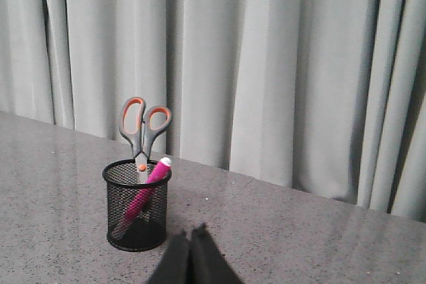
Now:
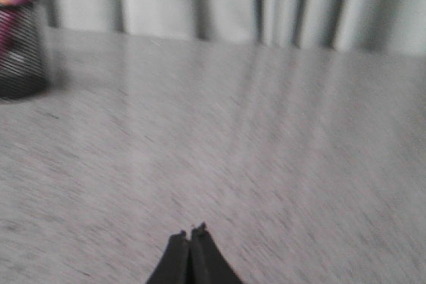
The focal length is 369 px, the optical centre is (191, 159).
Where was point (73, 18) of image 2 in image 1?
[187, 152]
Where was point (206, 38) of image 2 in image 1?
[301, 184]
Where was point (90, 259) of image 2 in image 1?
out of view
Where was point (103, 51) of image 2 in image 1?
[209, 193]
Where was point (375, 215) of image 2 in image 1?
out of view
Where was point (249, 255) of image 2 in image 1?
out of view
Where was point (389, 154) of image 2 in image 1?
out of view
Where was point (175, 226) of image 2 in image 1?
out of view
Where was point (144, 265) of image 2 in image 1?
out of view
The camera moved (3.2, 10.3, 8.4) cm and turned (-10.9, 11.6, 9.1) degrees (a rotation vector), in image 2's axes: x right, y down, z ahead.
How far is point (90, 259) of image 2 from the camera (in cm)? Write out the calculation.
In image 1: out of view, so can't triangulate
Estimated depth ≈ 20.4 cm
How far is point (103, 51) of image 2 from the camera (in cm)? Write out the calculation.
In image 1: (209, 193)
Lens distortion: small
With the camera's turn undone = (209, 193) rotated by (10.9, -11.6, -9.1) degrees = (133, 125)
Parallax in y = 125 - 51 = 74 px
Pixels from centre = 125 - 159 = -34 px
Depth = (focal length × move down - pixels from centre × move ahead) / parallax = (369 × 10.3 - (-34) × 8.4) / 74 = (3800.7 - (-285.6)) / 74 = 4086.3 / 74 = 55.2 cm
